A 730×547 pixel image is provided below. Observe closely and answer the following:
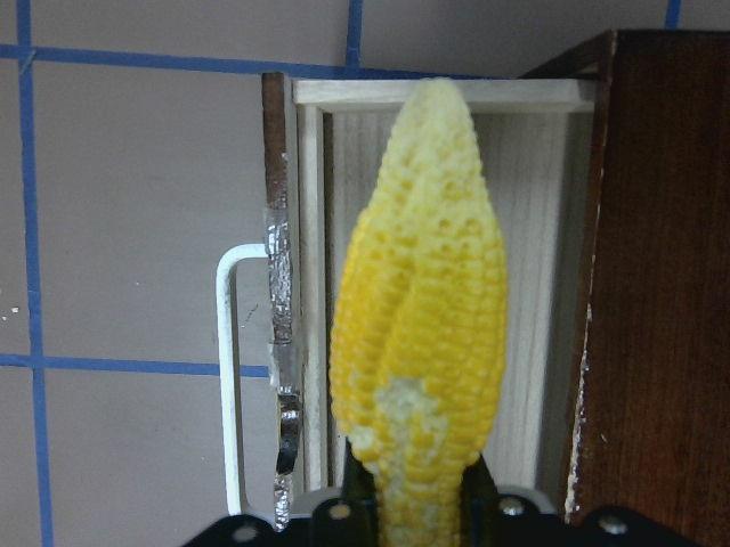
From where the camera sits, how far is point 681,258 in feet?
0.70

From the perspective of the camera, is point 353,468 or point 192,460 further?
point 192,460

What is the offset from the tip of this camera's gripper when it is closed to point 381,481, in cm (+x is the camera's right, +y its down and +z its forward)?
(-0.9, -1.0, -3.7)

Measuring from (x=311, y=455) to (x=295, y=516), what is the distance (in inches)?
7.42

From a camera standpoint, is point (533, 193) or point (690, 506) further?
point (533, 193)

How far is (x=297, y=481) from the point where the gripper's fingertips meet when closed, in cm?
13.5

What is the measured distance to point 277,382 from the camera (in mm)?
248

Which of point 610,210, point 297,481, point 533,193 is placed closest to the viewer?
point 610,210

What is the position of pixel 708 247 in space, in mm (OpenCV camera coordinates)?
(138, -11, 214)

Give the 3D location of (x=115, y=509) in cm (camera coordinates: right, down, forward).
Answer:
(-22.2, 20.6, 46.3)

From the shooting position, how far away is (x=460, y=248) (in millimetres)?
118

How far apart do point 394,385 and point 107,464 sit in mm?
429

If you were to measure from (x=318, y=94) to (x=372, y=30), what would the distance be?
18.0cm

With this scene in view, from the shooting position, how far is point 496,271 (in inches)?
4.85

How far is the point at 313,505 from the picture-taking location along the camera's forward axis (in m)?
0.12

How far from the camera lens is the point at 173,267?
1.392 ft

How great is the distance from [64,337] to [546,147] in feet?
1.29

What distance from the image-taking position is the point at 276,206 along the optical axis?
9.17 inches

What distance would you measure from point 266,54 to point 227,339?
22.9 cm

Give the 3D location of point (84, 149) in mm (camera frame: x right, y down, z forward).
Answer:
(-217, -97, 405)

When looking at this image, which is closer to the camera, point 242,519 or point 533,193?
point 242,519

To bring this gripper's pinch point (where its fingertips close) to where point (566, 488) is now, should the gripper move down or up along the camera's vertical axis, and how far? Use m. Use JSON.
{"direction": "down", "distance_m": 0.038}

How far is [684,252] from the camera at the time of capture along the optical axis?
0.21 metres

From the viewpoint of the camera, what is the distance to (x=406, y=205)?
0.395 ft

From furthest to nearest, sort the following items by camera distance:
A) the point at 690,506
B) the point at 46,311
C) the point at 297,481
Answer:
1. the point at 46,311
2. the point at 297,481
3. the point at 690,506

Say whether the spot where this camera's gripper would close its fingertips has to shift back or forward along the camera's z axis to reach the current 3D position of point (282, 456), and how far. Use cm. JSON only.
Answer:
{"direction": "forward", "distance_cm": 10.8}

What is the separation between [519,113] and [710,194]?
11.2cm
